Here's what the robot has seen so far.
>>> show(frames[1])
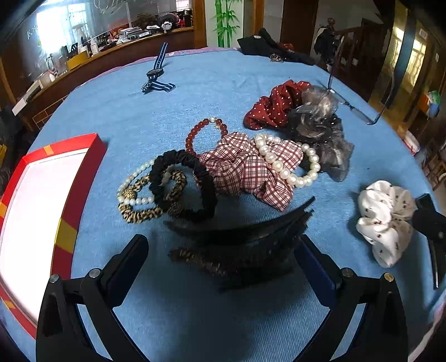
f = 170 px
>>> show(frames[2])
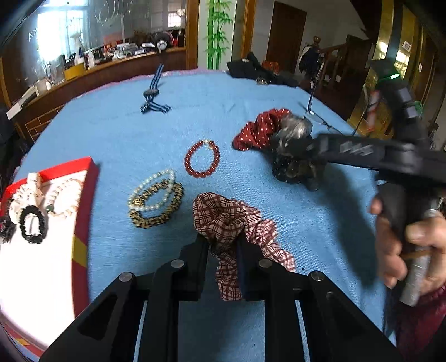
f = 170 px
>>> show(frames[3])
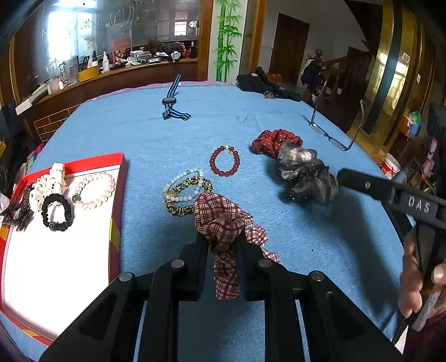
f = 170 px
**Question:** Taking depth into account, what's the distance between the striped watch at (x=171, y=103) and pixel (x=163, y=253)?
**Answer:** 397 mm.

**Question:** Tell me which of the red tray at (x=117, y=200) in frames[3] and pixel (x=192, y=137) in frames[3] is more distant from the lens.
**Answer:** Pixel (x=192, y=137) in frames[3].

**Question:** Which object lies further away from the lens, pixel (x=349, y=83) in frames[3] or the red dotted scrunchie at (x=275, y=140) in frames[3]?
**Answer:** Pixel (x=349, y=83) in frames[3].

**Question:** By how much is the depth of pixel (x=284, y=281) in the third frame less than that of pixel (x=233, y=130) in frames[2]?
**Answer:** 214 mm.

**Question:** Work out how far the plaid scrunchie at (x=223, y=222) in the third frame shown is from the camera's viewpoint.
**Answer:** 104 mm.

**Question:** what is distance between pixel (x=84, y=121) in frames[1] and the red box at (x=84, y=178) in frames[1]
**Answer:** 190 mm.

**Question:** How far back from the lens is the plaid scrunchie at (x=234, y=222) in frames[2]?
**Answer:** 106 mm.

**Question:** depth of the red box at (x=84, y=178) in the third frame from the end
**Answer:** 144 mm.

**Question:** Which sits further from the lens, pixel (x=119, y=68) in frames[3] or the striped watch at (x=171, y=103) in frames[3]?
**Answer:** Pixel (x=119, y=68) in frames[3].

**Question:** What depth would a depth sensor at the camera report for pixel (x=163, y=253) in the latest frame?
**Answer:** 161 mm.

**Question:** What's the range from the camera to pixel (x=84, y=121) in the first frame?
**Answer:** 237 mm.

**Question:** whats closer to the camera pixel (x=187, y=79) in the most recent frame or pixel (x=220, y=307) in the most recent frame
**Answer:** Pixel (x=220, y=307) in the most recent frame.

